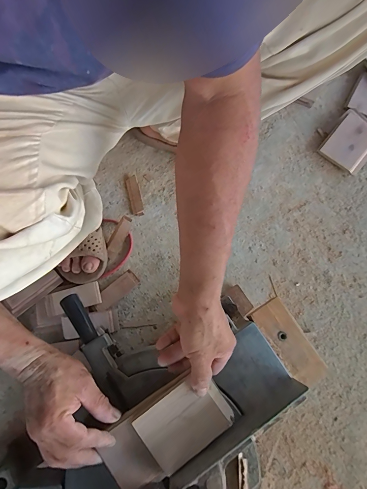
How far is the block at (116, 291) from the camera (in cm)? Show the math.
Opposite edges: (95, 310), (134, 274)
Real size ≈ 10.3 cm
Size in the image = √((134 − 95)² + (310 − 274)²) = 53 px
Focal length ≈ 290 px
Depth = focal length × real size ÷ size in the image = 290 × 10.3 ÷ 53 = 56.4 cm
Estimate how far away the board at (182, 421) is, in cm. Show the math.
Opposite edges: (149, 452), (221, 393)
Real size ≈ 12.4 cm
Size in the image = √((221 − 149)² + (452 − 393)²) = 93 px
Depth = focal length × real size ÷ size in the image = 290 × 12.4 ÷ 93 = 38.7 cm
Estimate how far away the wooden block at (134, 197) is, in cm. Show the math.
Opposite edges: (130, 175), (138, 216)
Real size ≈ 8.7 cm
Size in the image = √((138 − 130)² + (216 − 175)²) = 42 px
Depth = focal length × real size ÷ size in the image = 290 × 8.7 ÷ 42 = 60.1 cm
